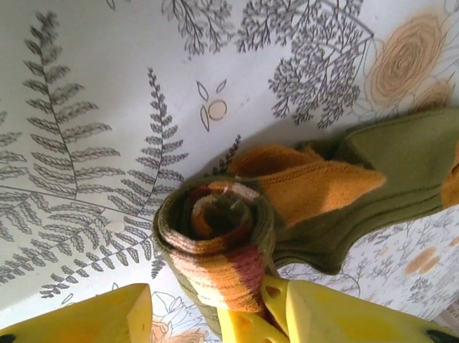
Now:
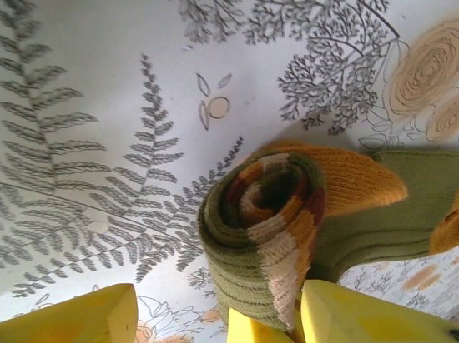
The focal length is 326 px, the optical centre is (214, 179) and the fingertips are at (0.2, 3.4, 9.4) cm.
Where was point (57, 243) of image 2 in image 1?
[79, 244]
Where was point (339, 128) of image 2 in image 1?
[327, 121]
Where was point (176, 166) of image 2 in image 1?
[182, 165]
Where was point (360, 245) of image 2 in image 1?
[362, 217]
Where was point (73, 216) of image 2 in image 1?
[92, 218]
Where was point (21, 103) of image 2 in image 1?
[46, 118]
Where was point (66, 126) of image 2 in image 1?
[85, 136]
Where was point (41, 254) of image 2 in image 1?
[65, 255]
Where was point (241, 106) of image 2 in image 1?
[237, 108]
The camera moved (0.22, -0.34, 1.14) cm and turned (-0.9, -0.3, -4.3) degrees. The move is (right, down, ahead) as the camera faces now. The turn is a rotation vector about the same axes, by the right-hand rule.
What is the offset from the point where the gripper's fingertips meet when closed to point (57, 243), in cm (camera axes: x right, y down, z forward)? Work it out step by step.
In image 1: (79, 244)
Lens distortion: small
Without the rotation = (79, 244) rotated by (0.9, 0.3, 4.3) degrees = (77, 228)
Parallax in x = 77 - 57 = 20 px
Pixels from centre = 77 - 214 = -137 px
Depth = (focal length * move right - pixels from centre * move ahead) / parallax = (326 * 0.22 - (-137) * 1.14) / 20 = (71.72 - (-156.18)) / 20 = 227.9 / 20 = 11.4 cm
Right of the camera = (x - centre x) * depth / focal length = (57 - 214) * 11.4 / 326 = -5.5 cm
Down from the camera = (y - centre y) * depth / focal length = (243 - 179) * 11.4 / 326 = 2.2 cm
From the fingertips = (right, down, depth) - fingertips = (-5.5, 2.2, 11.4) - (0.2, 3.4, 9.4) = (-5.7, -1.2, 2.0) cm
Between the fingers? no
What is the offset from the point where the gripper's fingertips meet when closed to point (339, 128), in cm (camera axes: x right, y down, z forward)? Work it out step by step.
In image 1: (327, 121)
Lens distortion: small
Without the rotation = (327, 121) rotated by (0.9, 0.3, 4.3) degrees = (333, 124)
Parallax in x = 333 - 339 = -6 px, too small to triangulate
Depth by eye ~ 12.9 cm
Right of the camera = (x - centre x) * depth / focal length = (339 - 214) * 12.9 / 326 = 4.9 cm
Down from the camera = (y - centre y) * depth / focal length = (128 - 179) * 12.9 / 326 = -2.0 cm
From the fingertips = (right, down, depth) - fingertips = (4.9, -2.0, 12.9) - (0.2, 3.4, 9.4) = (4.7, -5.4, 3.5) cm
Between the fingers? no
